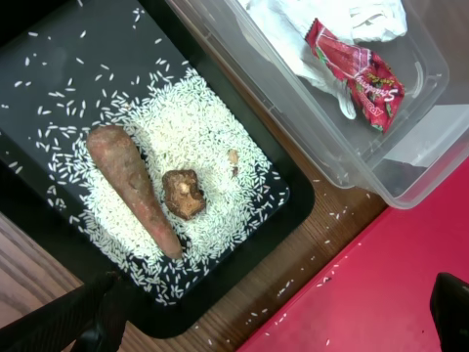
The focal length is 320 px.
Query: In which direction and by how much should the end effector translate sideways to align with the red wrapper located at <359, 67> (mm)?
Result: 75 mm to the right
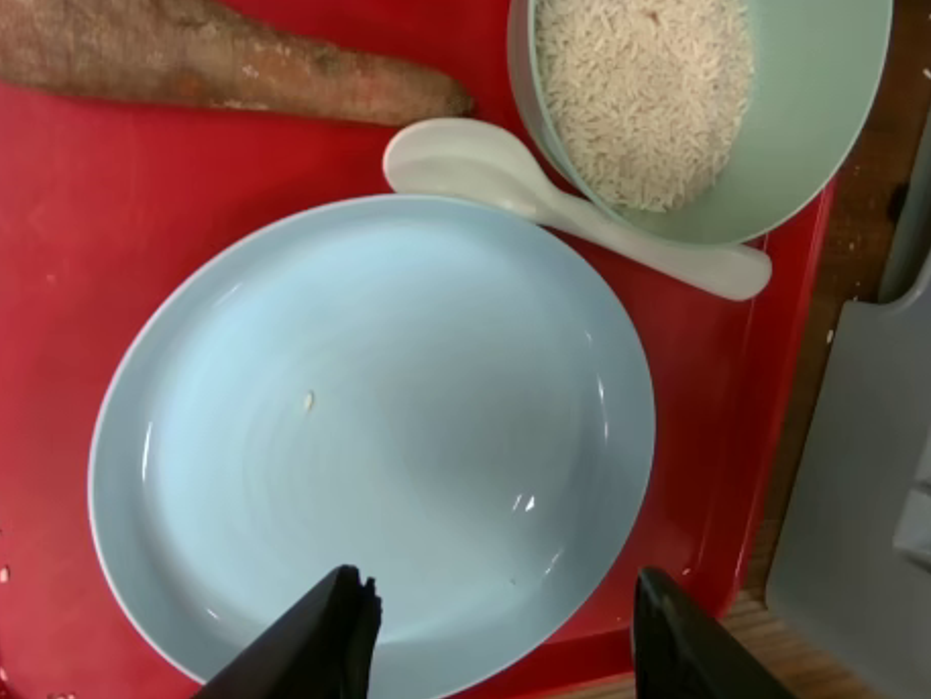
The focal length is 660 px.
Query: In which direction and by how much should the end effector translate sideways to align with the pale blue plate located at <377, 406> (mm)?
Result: 42 mm to the left
